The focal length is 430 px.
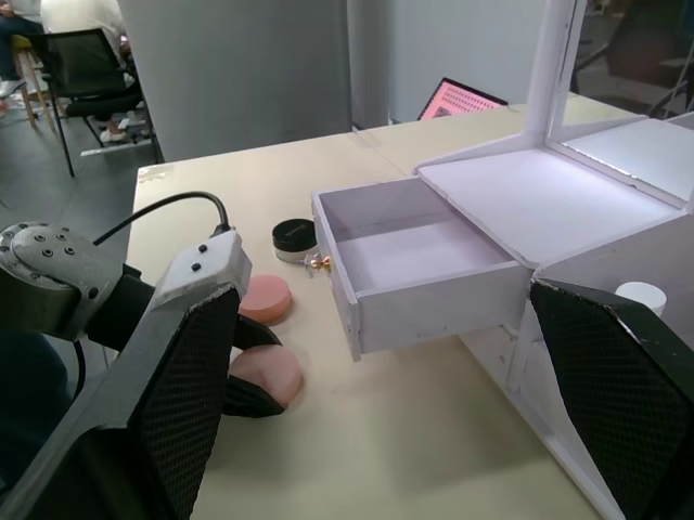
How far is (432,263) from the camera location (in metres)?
0.31

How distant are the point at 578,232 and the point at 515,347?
3.08 inches

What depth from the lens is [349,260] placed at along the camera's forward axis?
0.33 meters

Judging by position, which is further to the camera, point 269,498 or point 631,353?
point 269,498

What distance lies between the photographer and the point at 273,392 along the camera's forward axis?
296 mm

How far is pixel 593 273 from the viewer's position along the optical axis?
0.760 ft

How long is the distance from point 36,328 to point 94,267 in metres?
0.05

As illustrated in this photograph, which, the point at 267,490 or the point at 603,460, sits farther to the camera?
the point at 267,490

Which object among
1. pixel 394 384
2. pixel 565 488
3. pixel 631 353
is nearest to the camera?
pixel 631 353

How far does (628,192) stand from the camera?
28.9 centimetres

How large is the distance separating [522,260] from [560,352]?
6.03 inches

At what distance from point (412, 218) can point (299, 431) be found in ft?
0.61

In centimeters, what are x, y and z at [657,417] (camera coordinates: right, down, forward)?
(4.7, 2.4, 6.3)

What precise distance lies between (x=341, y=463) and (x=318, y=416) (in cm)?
3.8

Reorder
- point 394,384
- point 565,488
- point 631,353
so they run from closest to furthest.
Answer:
point 631,353
point 565,488
point 394,384

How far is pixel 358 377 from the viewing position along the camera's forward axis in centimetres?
31.5

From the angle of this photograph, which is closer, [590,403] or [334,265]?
[590,403]

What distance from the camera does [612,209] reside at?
0.27 metres

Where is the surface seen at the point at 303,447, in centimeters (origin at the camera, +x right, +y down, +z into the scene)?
(-2.7, 12.1, 27.2)

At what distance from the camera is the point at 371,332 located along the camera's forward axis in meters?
0.24

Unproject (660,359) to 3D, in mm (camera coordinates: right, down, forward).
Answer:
(48, 15, 64)

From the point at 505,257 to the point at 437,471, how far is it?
0.494 ft

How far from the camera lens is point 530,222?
0.871 feet
